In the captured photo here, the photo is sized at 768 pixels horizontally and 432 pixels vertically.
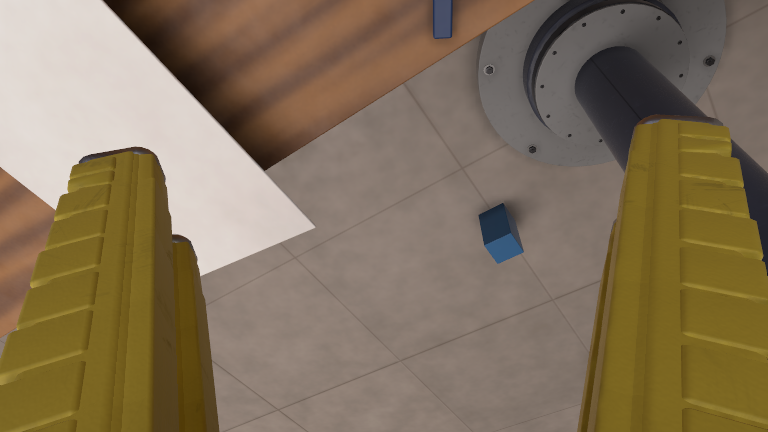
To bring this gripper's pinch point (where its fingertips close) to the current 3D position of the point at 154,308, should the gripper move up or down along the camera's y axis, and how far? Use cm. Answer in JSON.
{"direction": "down", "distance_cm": 2.1}

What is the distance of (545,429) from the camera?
7.009 feet

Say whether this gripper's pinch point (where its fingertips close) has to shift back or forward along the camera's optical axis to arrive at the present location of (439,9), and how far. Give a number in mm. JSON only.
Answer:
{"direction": "forward", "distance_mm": 271}

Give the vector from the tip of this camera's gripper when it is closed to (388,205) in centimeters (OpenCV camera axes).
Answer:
(1.1, -2.5, 133.5)

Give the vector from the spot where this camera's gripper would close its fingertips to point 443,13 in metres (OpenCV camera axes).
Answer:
(0.046, -0.160, 0.273)

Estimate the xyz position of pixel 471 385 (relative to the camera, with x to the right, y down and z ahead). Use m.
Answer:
(0.336, 0.652, 1.975)

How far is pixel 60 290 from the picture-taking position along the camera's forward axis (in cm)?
9.1

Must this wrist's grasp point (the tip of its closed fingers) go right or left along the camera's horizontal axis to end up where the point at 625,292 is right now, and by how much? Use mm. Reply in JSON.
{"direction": "right", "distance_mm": 36}

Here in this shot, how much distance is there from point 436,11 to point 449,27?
0.056 feet

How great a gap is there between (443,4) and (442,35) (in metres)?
0.025

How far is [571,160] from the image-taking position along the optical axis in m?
1.321

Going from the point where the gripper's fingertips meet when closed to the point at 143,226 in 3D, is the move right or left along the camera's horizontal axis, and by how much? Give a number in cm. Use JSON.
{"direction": "left", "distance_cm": 5.3}

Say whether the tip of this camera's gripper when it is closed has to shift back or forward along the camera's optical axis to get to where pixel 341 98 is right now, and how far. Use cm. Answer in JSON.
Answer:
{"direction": "forward", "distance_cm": 33.1}

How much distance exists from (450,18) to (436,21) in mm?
12

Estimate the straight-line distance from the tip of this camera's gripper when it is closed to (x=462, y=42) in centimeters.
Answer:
33.6

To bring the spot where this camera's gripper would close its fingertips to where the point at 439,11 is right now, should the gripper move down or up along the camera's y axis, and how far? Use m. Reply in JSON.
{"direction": "up", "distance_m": 0.161}

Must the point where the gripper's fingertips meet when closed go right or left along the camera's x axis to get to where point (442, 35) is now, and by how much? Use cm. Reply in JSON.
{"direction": "right", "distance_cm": 4.7}

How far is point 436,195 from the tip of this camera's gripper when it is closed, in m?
1.318

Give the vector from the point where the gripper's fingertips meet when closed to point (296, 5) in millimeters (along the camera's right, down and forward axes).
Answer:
(-75, -171, 283)

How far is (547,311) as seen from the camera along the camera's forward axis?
171.9cm
